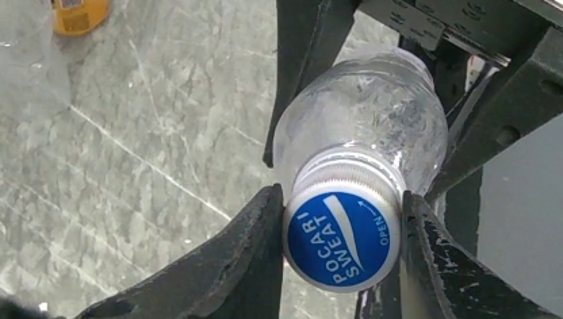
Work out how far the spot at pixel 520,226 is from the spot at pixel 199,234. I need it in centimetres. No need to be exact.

around 34cm

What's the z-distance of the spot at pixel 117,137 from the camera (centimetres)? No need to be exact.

around 55cm

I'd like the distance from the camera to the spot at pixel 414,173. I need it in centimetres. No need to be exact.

around 17cm

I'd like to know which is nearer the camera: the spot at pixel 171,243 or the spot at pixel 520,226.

the spot at pixel 171,243

